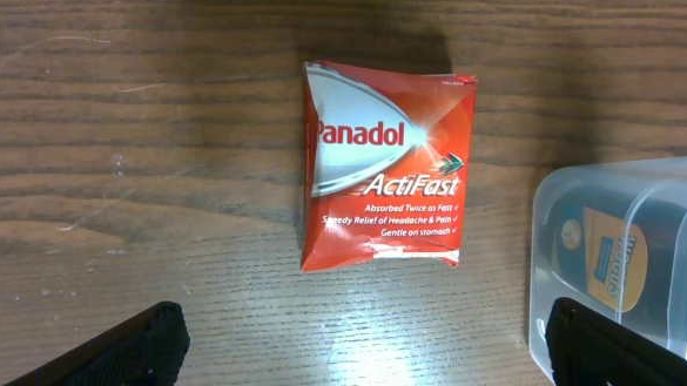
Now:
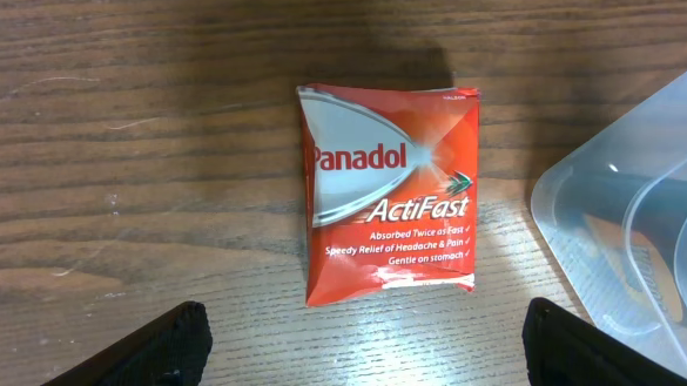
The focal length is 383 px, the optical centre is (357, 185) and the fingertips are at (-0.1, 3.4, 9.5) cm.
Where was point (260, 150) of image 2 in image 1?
[263, 122]
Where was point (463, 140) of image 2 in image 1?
[458, 123]
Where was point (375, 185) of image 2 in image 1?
[373, 161]
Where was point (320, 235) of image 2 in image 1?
[318, 204]
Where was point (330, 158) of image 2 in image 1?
[332, 132]
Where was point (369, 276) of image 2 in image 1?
[362, 245]
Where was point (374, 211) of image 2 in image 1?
[370, 184]
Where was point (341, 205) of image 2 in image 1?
[340, 177]
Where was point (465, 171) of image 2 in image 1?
[457, 153]
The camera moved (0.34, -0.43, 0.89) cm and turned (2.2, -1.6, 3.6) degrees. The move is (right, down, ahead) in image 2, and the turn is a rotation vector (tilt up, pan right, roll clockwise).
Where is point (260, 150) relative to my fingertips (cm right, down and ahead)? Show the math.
Match in image 1: (263, 122)
Lens distortion: small, but the parallax is too slight for a reliable depth
Estimated depth: about 17.0 cm
Right of the camera = (x - centre x) * depth / focal length = (260 - 357) * 17.0 / 383 = -4.3 cm
Down from the camera = (y - centre y) * depth / focal length = (150 - 185) * 17.0 / 383 = -1.6 cm
From the fingertips = (right, down, depth) - fingertips = (-4.3, -1.6, 17.0) - (-0.1, 3.4, 9.5) = (-4.2, -5.0, 7.5) cm
If I closed now, would that point be between the fingertips? no
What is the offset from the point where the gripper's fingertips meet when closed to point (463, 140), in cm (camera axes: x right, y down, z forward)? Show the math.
Match in image 1: (458, 123)
Lens distortion: small
With the camera's turn undone = (458, 123) rotated by (-2.2, 1.6, -3.6) degrees = (465, 131)
Disparity in y = 131 - 140 = -9 px, too small to triangulate
Estimated depth: about 14.5 cm
Right of the camera = (x - centre x) * depth / focal length = (463 - 357) * 14.5 / 383 = 4.0 cm
Down from the camera = (y - centre y) * depth / focal length = (140 - 185) * 14.5 / 383 = -1.7 cm
From the fingertips = (right, down, depth) - fingertips = (4.0, -1.7, 14.5) - (-0.1, 3.4, 9.5) = (4.1, -5.1, 5.0) cm
If I closed now, would that point be between the fingertips? no
